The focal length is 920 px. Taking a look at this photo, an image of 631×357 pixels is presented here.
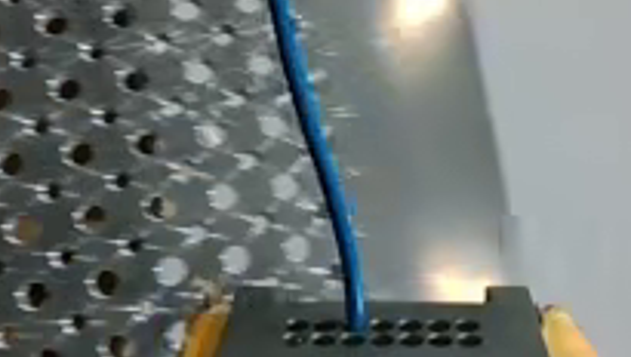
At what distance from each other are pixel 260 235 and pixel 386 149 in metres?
0.05

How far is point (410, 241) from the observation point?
0.971 feet

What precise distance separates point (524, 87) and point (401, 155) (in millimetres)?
55

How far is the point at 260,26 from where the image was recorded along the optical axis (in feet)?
0.97

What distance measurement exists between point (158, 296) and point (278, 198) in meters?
0.05

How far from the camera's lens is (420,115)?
301 millimetres

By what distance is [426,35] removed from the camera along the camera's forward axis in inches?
11.96

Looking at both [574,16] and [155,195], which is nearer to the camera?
[155,195]

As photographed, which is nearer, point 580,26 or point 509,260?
point 509,260

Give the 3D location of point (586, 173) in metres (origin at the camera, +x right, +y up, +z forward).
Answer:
(0.095, 0.002, 0.321)

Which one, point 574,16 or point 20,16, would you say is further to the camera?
point 574,16

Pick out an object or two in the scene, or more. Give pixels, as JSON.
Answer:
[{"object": "connector", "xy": [383, 343]}]

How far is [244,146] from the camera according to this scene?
291mm

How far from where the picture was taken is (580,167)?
1.052 feet

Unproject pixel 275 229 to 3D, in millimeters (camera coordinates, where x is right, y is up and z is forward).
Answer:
(-12, -16, 290)

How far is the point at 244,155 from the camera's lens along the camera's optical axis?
292mm

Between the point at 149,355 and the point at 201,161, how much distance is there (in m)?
0.06

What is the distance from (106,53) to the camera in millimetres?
288
